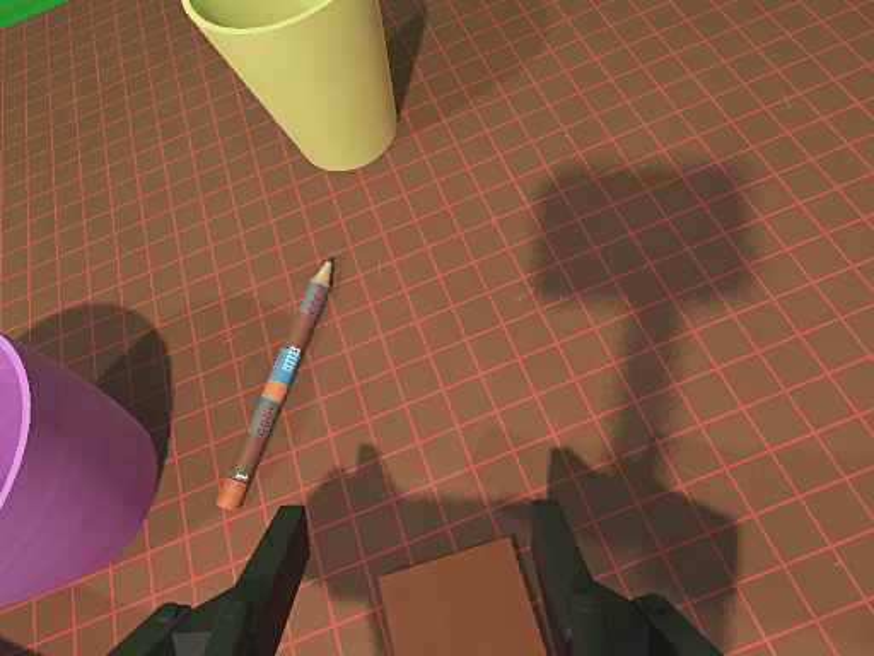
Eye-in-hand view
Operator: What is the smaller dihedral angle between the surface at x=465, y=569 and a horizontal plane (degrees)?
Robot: 0
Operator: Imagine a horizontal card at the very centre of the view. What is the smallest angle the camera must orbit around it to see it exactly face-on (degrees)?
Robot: 25
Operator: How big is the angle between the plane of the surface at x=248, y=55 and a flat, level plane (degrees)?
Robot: 82
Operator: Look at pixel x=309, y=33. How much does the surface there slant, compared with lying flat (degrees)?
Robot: 83
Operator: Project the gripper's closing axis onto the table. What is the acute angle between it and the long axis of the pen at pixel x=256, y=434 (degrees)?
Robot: 71
